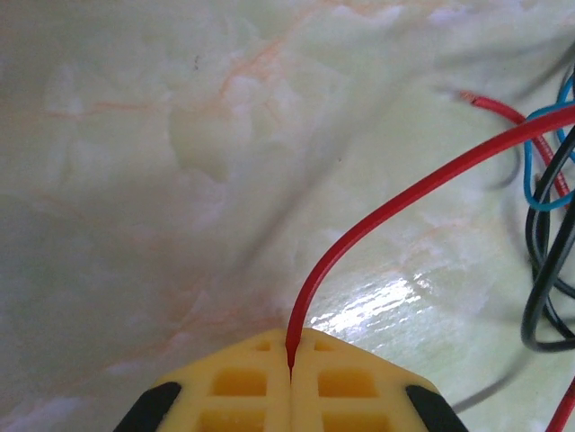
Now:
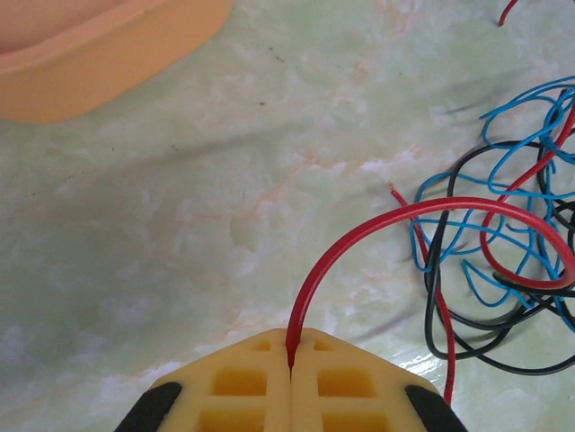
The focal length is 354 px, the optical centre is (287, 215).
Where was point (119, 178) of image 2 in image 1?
out of view
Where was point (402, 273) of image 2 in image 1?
[488, 217]
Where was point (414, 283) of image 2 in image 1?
[508, 236]
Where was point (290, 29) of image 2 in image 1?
out of view
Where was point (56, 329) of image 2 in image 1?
out of view
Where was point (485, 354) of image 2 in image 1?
out of view
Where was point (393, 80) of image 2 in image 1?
out of view
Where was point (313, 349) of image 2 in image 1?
on the gripper
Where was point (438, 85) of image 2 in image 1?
out of view
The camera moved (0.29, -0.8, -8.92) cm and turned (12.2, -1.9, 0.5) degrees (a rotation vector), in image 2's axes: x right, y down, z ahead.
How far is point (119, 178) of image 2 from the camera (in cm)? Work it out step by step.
Same point in image 1: out of view, so can't triangulate
Depth ≈ 17.0 cm
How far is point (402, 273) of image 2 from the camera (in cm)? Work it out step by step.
Same point in image 1: (488, 217)
Lens distortion: small
Corrected for the turn = (488, 217) rotated by (-12.2, 1.9, -0.5) degrees = (509, 293)
Disparity in x = 509 - 402 = 107 px
Pixels from centre = 509 - 287 = 222 px
Depth = (focal length * move right - pixels from centre * move ahead) / disparity = (354 * 0.29 - 222 * (-8.92)) / 107 = (102.66 - (-1980.24)) / 107 = 2082.9 / 107 = 19.5 cm
